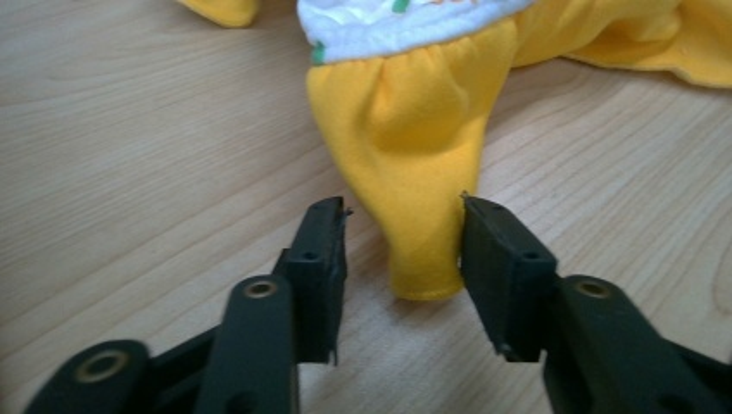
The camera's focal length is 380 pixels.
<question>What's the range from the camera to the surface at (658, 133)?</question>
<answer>Its depth is about 151 millimetres.</answer>
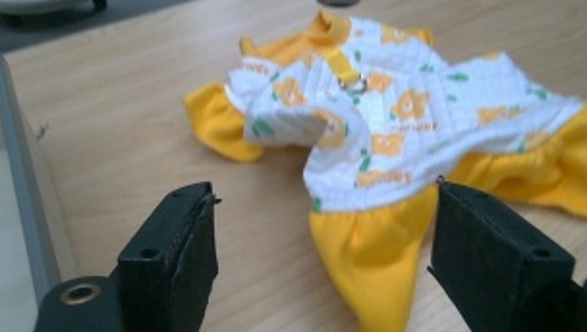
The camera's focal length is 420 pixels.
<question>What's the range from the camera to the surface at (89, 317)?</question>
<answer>Its depth is about 58 millimetres.</answer>
